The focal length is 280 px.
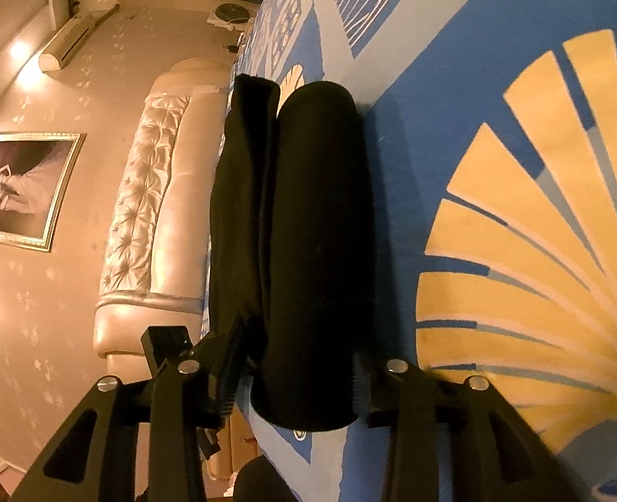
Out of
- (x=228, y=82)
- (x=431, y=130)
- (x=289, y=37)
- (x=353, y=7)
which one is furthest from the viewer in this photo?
(x=228, y=82)

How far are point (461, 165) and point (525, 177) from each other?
0.024 m

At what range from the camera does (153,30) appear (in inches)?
63.92

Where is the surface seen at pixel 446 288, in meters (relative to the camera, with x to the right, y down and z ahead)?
(0.043, 0.012, 0.080)

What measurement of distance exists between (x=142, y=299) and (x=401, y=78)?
46.79 inches

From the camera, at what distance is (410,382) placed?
7.1cm

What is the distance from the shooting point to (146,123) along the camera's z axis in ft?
4.183

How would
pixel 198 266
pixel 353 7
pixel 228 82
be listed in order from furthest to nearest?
pixel 228 82 > pixel 198 266 > pixel 353 7

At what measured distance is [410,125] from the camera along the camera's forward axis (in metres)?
0.099

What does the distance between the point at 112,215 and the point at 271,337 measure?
163.8cm

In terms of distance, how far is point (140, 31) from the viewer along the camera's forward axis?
1.587 metres

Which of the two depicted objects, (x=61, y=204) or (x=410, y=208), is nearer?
(x=410, y=208)

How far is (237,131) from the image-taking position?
0.135m

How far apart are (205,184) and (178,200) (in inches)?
5.86

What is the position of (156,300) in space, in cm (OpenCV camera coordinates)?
(-61.9, 20.5, 101.3)

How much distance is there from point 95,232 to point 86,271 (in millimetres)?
230

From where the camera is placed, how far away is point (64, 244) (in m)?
1.152

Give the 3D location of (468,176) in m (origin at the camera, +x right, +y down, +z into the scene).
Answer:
(0.049, -0.022, 0.074)

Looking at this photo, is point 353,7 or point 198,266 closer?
point 353,7

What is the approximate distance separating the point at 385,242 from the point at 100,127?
80.37 inches

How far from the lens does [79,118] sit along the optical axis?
1293 millimetres

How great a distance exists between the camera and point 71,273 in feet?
3.734

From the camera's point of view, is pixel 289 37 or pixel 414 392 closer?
pixel 414 392
